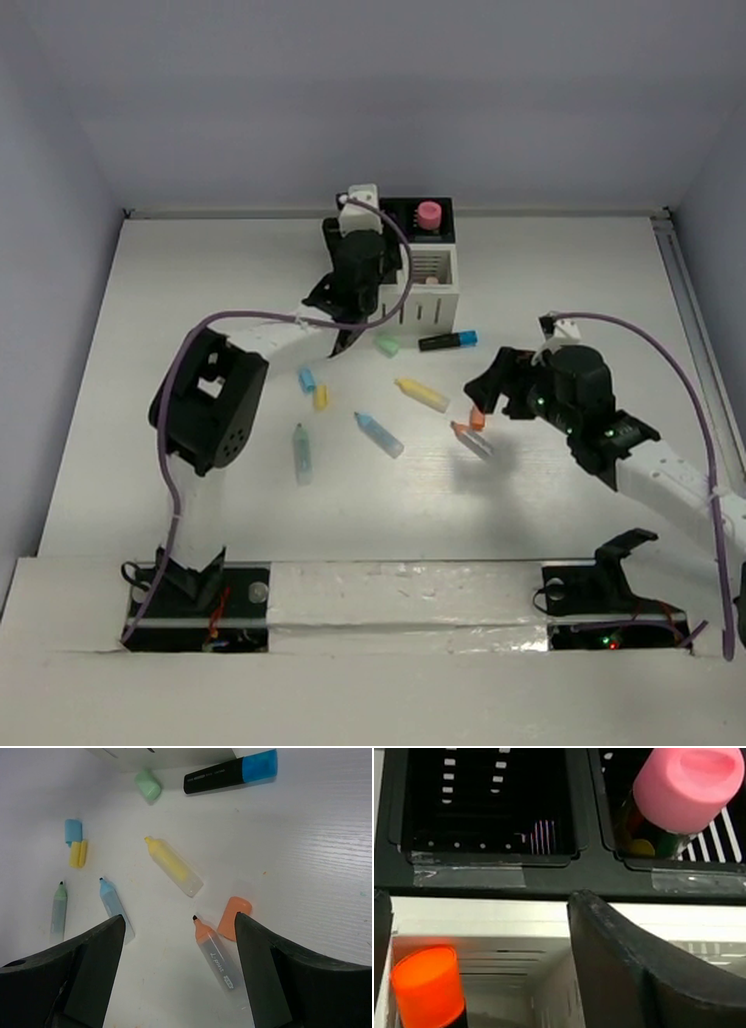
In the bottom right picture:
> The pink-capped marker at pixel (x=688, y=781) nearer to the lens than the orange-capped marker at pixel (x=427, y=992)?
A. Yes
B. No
B
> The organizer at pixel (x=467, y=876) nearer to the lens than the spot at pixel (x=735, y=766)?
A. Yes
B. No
A
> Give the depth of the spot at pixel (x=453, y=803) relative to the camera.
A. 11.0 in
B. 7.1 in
A
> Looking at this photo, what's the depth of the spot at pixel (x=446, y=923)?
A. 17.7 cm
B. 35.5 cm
A
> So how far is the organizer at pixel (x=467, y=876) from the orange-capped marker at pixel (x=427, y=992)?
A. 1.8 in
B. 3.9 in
A
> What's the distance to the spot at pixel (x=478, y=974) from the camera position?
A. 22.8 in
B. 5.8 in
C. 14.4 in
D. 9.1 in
D
